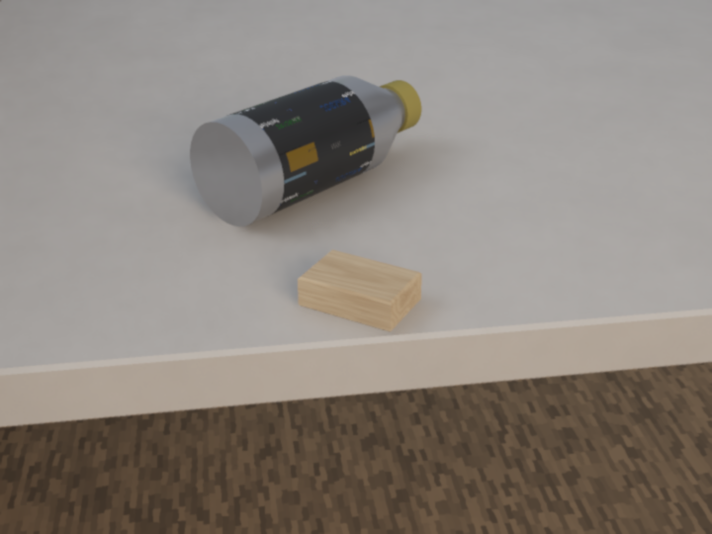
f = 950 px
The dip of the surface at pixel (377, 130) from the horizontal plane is 77 deg.
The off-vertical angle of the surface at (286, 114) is 68 deg.
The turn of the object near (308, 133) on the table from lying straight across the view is 48 deg.
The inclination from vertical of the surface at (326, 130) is 34 deg.
